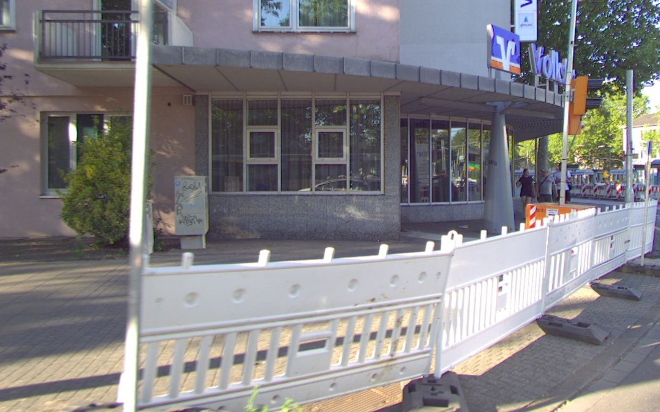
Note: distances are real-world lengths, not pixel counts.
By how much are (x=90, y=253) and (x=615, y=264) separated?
866cm

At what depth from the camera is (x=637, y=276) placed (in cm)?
806

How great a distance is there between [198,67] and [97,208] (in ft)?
9.03

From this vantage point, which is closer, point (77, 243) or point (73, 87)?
point (77, 243)

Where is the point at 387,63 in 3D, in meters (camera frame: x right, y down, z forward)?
(1.03, -2.48, 9.41)

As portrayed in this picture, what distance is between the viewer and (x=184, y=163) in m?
11.2

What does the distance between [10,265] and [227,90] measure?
203 inches

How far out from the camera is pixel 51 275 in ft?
23.8

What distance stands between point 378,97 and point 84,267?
6522 mm

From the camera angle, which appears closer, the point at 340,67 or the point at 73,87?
the point at 340,67

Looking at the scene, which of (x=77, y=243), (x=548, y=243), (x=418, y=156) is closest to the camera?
(x=548, y=243)

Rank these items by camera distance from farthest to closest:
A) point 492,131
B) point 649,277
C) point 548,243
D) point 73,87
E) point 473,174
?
point 473,174
point 492,131
point 73,87
point 649,277
point 548,243

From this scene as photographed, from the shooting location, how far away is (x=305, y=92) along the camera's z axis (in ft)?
36.4

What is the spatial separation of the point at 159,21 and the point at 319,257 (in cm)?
668

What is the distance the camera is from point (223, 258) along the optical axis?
8.62 metres

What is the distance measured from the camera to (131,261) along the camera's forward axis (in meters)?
8.35

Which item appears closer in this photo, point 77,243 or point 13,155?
point 77,243

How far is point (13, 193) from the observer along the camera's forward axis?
443 inches

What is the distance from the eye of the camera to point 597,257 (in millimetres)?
7299

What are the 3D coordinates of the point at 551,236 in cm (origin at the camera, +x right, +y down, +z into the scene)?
(230, 30, 543)

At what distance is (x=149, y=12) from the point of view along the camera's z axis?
232 cm

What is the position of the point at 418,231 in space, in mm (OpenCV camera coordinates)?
(2062, 575, 12254)

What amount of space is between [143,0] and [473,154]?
49.9ft
